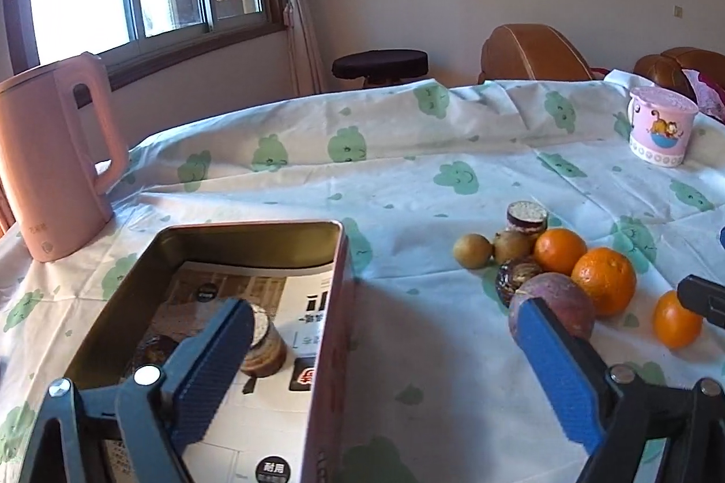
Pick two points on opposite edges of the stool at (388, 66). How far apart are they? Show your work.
True size ≈ 56.9 cm
Edge pixels: (333, 74), (428, 62)
Apparent size = √((428 − 333)² + (74 − 62)²) = 96 px
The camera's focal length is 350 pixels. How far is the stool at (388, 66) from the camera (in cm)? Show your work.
Distance = focal length × true size / apparent size = 350 × 56.9 / 96 = 207.4 cm
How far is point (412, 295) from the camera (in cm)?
22.4
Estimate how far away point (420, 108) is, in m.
0.419
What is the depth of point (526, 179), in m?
0.331
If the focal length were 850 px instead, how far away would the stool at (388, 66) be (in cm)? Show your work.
Distance = focal length × true size / apparent size = 850 × 56.9 / 96 = 503.8 cm
